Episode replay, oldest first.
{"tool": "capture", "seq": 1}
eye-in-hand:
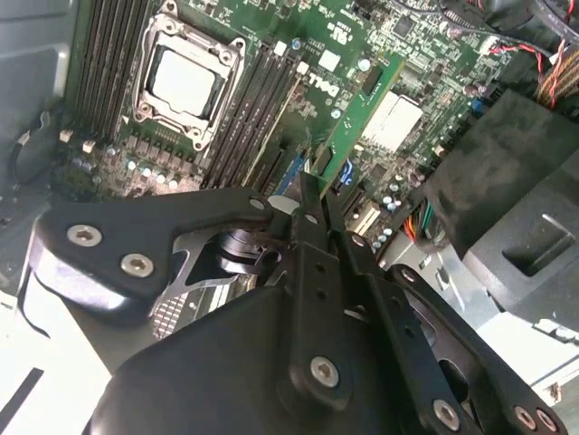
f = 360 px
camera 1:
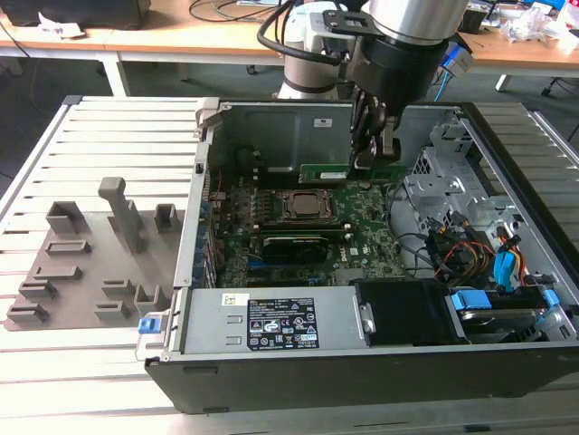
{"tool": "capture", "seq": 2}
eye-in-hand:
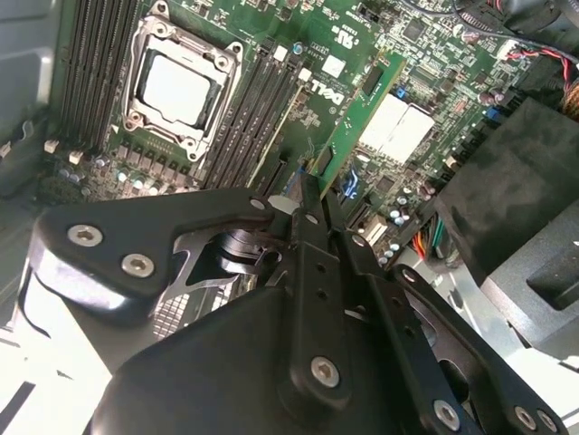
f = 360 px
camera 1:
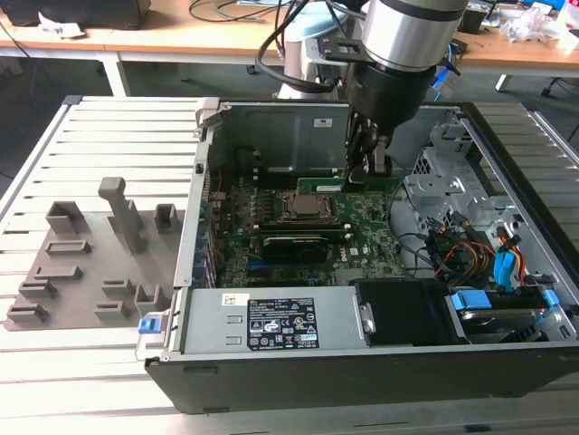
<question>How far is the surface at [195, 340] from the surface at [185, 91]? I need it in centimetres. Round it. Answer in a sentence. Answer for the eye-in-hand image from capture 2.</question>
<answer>The segment joining the surface at [195, 340] and the surface at [185, 91] has a length of 24 centimeters.</answer>
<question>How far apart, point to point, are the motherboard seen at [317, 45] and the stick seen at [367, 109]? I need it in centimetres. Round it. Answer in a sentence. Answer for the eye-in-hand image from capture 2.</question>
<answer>The segment joining the motherboard seen at [317, 45] and the stick seen at [367, 109] has a length of 12 centimeters.</answer>
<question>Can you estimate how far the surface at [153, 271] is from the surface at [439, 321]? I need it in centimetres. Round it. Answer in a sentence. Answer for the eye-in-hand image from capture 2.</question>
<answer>The vector from the surface at [439, 321] to the surface at [153, 271] has a length of 8 centimeters.</answer>
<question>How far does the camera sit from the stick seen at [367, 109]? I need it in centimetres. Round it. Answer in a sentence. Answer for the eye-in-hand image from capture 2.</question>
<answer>The stick seen at [367, 109] has a depth from the camera of 16 centimeters.</answer>
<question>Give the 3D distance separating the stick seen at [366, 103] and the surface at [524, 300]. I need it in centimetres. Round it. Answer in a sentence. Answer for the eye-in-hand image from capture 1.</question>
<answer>The 3D distance between the stick seen at [366, 103] and the surface at [524, 300] comes to 15 centimeters.</answer>
